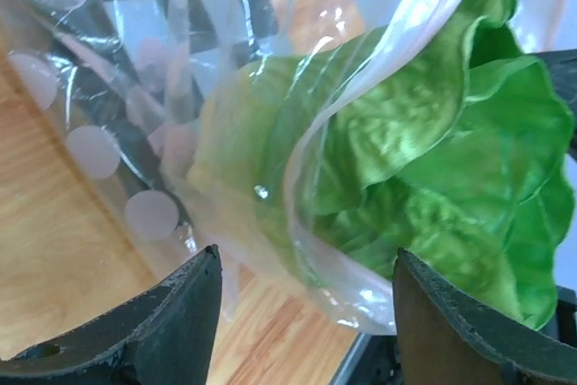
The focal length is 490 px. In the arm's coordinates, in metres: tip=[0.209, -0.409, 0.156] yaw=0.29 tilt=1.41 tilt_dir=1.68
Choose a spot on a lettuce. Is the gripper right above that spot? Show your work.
Lettuce: pixel (434, 175)
Spot straight below the gripper: (305, 260)
Offset right in the image ~ 0.017 m
Offset up in the image ~ 0.023 m
Image right, in the arm's axes = (cos(yaw), sin(yaw)) = (cos(0.29), sin(0.29)) = (0.958, 0.286)
Image up, in the arm's axes = (-sin(yaw), cos(yaw)) = (-0.286, 0.958)
Move = offset right * image right + offset up * image up = 0.017 * (0.958, 0.286) + 0.023 * (-0.286, 0.958) = (0.010, 0.027) m
Goal = tip + move = (0.209, -0.409) + (0.010, 0.027) = (0.219, -0.382) m
Length of the move = sqrt(0.010**2 + 0.027**2) = 0.029 m
Lined up (within 0.02 m)? 0.029 >= 0.02, so no
